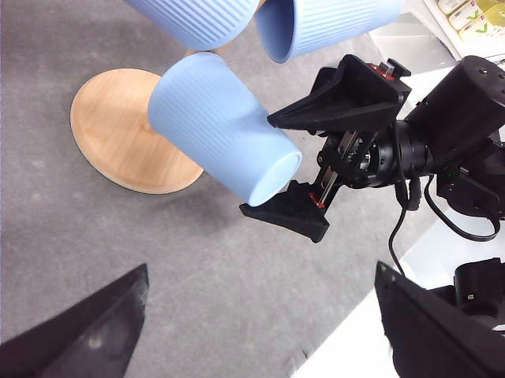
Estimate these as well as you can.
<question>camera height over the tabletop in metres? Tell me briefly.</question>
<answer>It's 0.343m up.</answer>
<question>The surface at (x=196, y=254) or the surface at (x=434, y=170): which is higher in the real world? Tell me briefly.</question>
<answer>It's the surface at (x=434, y=170).</answer>
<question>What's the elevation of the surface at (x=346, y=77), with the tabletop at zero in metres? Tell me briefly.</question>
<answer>It's 0.213m up.</answer>
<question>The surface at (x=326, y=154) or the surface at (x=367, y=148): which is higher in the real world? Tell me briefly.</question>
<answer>It's the surface at (x=367, y=148).</answer>
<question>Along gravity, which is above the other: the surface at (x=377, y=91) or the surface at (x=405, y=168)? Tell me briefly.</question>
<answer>The surface at (x=377, y=91) is higher.</answer>
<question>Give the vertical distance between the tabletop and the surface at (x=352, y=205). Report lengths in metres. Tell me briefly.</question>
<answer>Its height is 0.000m.</answer>
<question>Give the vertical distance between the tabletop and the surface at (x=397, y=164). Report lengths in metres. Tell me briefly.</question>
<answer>Its height is 0.195m.</answer>
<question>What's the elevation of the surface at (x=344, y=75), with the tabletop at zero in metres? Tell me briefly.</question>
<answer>It's 0.213m up.</answer>
